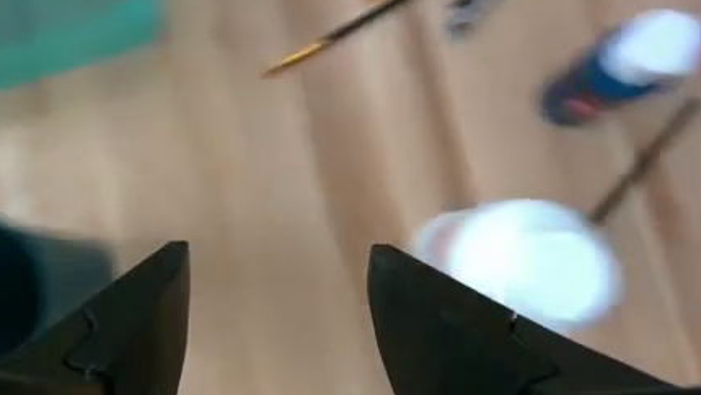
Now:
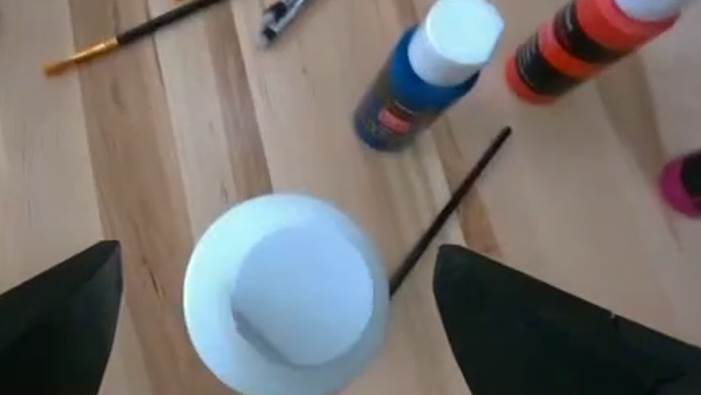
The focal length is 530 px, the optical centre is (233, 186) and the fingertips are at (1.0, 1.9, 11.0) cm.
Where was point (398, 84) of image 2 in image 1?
[590, 80]
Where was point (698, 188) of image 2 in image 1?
out of view
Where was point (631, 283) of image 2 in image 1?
out of view
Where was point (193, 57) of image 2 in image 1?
[387, 51]
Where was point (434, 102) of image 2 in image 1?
[625, 94]
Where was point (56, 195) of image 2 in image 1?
[280, 175]
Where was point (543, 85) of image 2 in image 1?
out of view
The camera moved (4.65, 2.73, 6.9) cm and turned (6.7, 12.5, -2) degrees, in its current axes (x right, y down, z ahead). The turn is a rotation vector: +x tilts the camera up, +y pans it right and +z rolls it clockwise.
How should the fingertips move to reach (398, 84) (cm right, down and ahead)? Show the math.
Match in image 1: (590, 80)
Lens distortion: small
With the camera's turn undone = (590, 80) rotated by (-6.7, -12.5, 2) degrees = (440, 160)
Shift in y = 160 - 84 = 76 px
Pixels from centre = 160 - 186 = -26 px
Depth = (focal length × move down - pixels from centre × move ahead) / shift = (530 × 2.73 - (-26) × 6.9) / 76 = (1446.9 - (-179.4)) / 76 = 1626.3 / 76 = 21.4 cm
Right of the camera = (x - centre x) × depth / focal length = (398 - 233) × 21.4 / 530 = 6.7 cm
Down from the camera = (y - centre y) × depth / focal length = (84 - 186) × 21.4 / 530 = -4.1 cm
From the fingertips = (right, down, depth) - fingertips = (6.7, -4.1, 21.4) - (1.0, 1.9, 11.0) = (5.7, -6.0, 10.4) cm
Is that point where the fingertips would close? no
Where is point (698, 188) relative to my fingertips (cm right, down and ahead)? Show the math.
Match in image 1: out of view, so can't triangulate
Depth ≈ 24.9 cm
Right of the camera ≈ 22.2 cm
Down from the camera ≈ 0.1 cm
From the fingertips = (right, down, depth) - fingertips = (22.2, 0.1, 24.9) - (1.0, 1.9, 11.0) = (21.2, -1.8, 13.9) cm
Is that point where the fingertips would close? no
